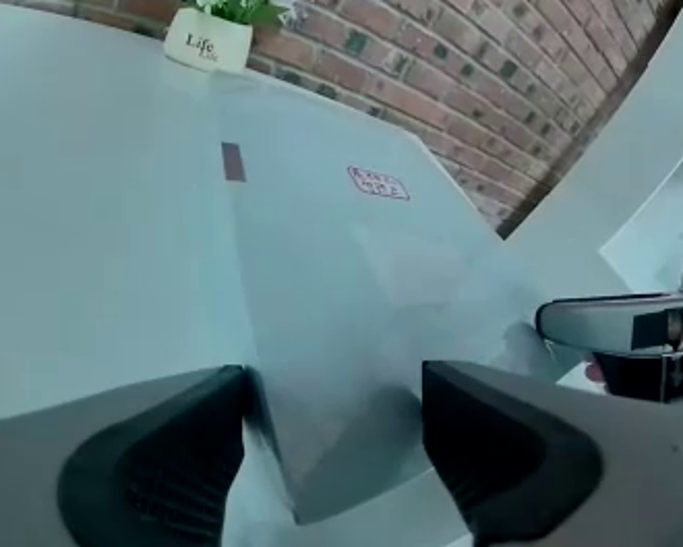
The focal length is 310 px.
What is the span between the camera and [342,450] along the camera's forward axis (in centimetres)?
8.9

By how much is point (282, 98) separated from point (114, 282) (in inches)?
6.12

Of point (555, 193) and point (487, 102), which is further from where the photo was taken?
point (555, 193)

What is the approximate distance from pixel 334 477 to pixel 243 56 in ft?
1.639

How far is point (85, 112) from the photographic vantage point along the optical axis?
0.207 meters

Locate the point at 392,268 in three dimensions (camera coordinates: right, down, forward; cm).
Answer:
(2.2, -0.2, 13.6)

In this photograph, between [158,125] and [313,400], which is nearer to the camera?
[313,400]

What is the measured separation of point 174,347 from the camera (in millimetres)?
153

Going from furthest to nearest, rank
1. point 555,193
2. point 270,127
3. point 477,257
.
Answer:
point 555,193
point 477,257
point 270,127

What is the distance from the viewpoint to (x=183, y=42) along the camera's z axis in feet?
1.041

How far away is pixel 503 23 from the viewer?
0.481 meters

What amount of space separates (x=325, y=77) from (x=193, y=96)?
296 mm

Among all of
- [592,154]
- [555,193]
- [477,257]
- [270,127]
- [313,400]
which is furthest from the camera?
[555,193]

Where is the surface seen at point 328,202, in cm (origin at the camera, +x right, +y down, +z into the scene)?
(-0.6, -3.2, 13.9)

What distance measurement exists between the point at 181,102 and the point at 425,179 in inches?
11.07

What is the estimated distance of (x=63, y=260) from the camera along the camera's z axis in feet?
0.461

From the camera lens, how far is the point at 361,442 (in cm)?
9.3

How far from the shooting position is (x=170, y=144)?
0.243 m

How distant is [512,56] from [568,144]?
425 mm

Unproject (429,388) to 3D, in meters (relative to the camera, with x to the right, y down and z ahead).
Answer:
(0.027, 0.035, 0.093)

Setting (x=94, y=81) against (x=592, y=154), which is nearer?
(x=94, y=81)

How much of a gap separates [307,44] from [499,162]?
24.57 inches

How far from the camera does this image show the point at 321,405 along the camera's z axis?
0.095m
